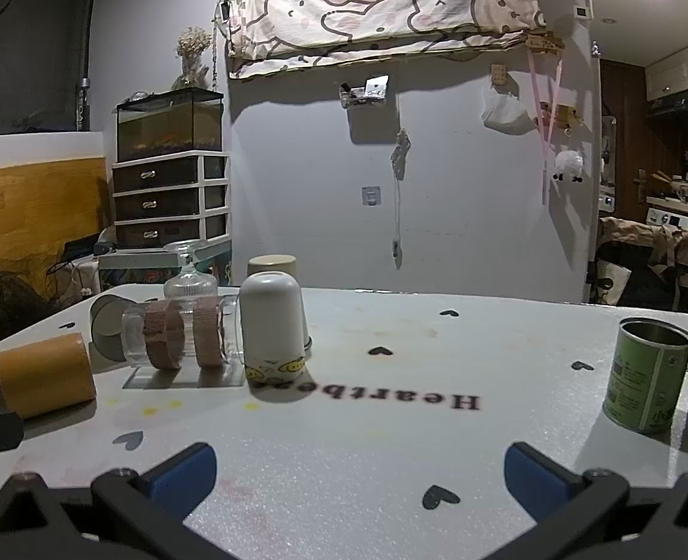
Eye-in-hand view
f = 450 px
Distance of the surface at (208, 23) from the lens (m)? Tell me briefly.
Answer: Somewhere near 1.30 m.
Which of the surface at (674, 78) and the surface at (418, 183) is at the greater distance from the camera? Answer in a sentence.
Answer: The surface at (674, 78) is further away.
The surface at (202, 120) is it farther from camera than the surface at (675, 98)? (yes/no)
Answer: no
